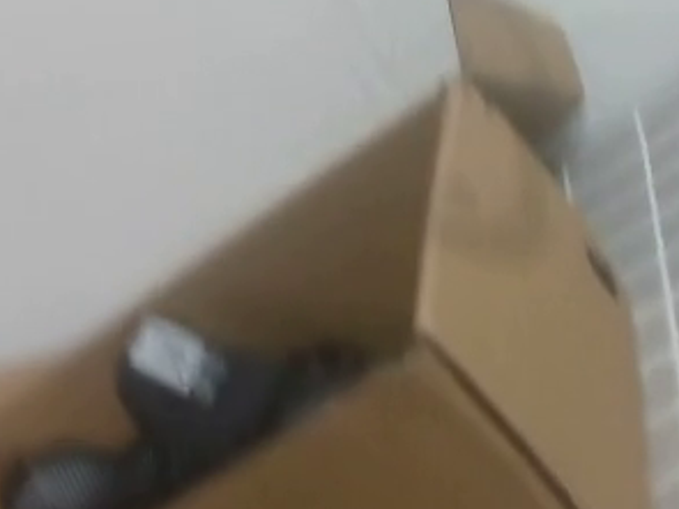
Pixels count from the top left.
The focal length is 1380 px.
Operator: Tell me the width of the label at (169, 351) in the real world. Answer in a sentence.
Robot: Measured across, the label at (169, 351) comes to 1.1 inches.
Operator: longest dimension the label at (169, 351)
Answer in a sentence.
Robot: The length of the label at (169, 351) is about 1.6 inches.
